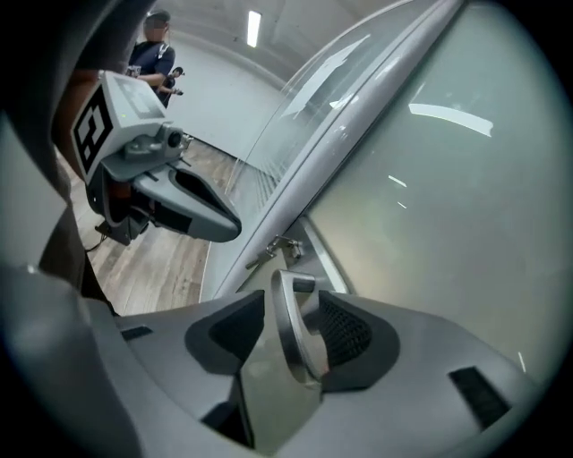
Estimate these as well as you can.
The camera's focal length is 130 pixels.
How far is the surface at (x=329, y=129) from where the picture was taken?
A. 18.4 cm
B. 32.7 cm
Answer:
A
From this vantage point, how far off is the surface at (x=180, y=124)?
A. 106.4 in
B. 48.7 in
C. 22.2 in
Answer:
A
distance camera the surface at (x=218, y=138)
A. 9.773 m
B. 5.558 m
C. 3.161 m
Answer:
C
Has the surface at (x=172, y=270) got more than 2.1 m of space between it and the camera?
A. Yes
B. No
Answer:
B
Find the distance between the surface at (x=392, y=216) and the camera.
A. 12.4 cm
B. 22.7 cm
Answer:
A
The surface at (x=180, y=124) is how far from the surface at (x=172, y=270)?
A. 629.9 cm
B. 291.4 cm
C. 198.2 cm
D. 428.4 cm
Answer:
D
